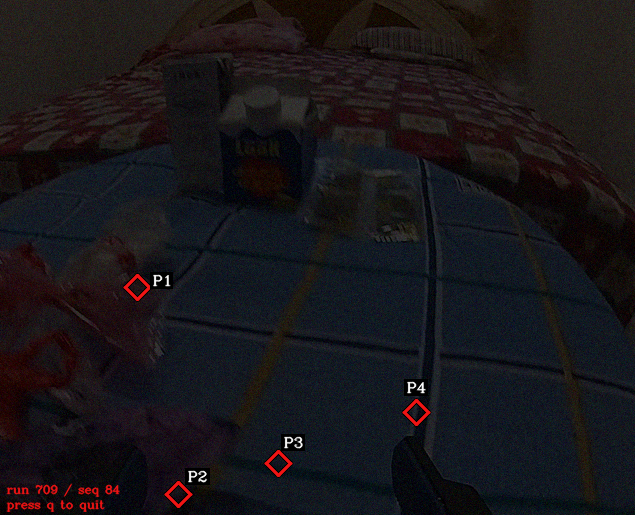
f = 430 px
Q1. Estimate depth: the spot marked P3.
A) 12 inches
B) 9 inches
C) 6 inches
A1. C)

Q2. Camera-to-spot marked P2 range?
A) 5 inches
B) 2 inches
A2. A)

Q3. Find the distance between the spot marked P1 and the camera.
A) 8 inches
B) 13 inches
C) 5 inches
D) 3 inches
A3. A)

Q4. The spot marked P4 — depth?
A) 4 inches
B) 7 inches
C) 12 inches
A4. B)

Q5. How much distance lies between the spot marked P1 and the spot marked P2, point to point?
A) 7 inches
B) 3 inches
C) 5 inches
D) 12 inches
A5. C)

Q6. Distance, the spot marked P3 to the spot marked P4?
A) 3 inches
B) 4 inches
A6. A)

